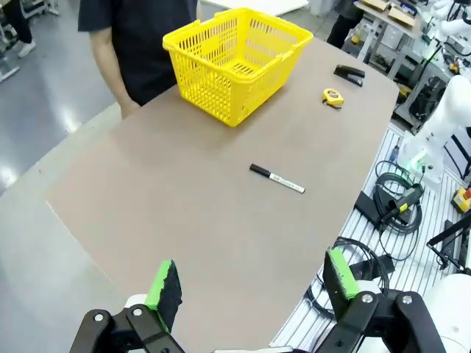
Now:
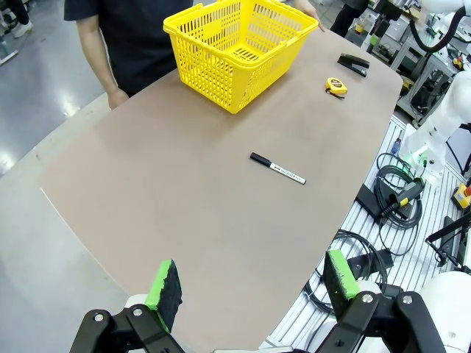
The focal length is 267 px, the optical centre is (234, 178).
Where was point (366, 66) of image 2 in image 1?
[362, 76]
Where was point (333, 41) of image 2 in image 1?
[328, 53]
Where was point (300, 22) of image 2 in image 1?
[295, 35]
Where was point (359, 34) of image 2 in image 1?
[355, 44]
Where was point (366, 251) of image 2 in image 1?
[367, 257]
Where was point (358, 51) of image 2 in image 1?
[353, 61]
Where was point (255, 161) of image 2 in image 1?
[254, 172]
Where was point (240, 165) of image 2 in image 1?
[240, 176]
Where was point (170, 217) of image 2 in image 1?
[173, 227]
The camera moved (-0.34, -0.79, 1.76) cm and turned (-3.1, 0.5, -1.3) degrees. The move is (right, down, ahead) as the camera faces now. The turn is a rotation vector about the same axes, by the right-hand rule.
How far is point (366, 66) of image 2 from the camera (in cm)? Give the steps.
In image 1: (362, 76)
Lens distortion: too large to triangulate
Estimated depth ≈ 82.0 cm
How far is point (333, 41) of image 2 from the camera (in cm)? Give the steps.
In image 1: (328, 53)
Lens distortion: too large to triangulate
Estimated depth ≈ 94.0 cm
